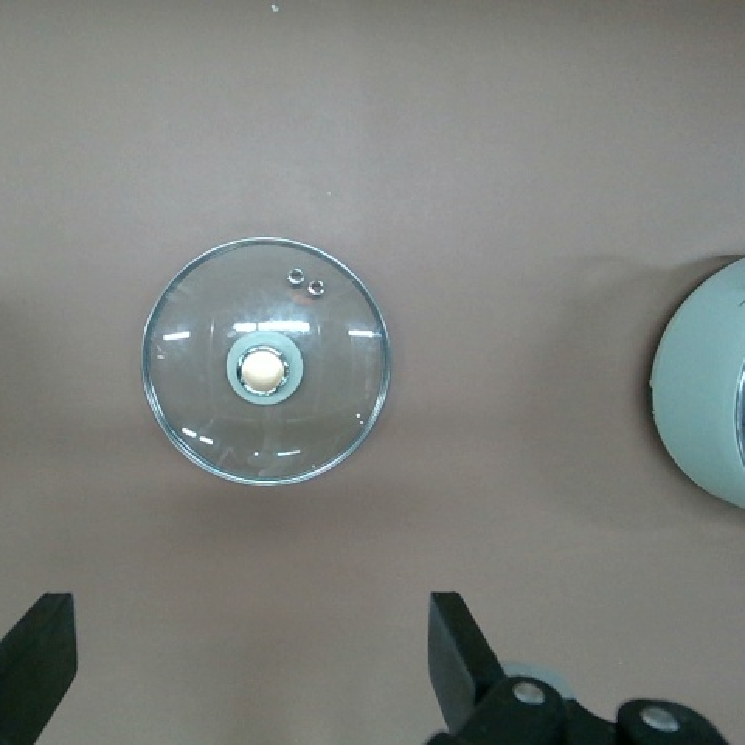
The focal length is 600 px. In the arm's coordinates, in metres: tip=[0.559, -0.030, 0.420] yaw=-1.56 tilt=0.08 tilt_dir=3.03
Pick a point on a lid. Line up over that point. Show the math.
Lid: pixel (267, 353)
Spot straight below the gripper: (285, 375)
Gap right in the picture ~ -0.016 m
Gap up in the picture ~ 0.020 m
Picture right, in the arm's axes = (cos(yaw), sin(yaw)) = (cos(-1.56), sin(-1.56)) = (0.011, -1.000)
Picture up, in the arm's axes = (-sin(yaw), cos(yaw)) = (1.000, 0.011)
Move = gap right * picture right + gap up * picture up = -0.016 * (0.011, -1.000) + 0.020 * (1.000, 0.011) = (0.020, 0.016) m
New position = tip + move = (0.559, -0.030) + (0.020, 0.016) = (0.579, -0.014) m
Distance to move = sqrt(0.020**2 + 0.016**2) = 0.026 m
Lined up to begin with (within 0.02 m)? 0.026 >= 0.02, so no
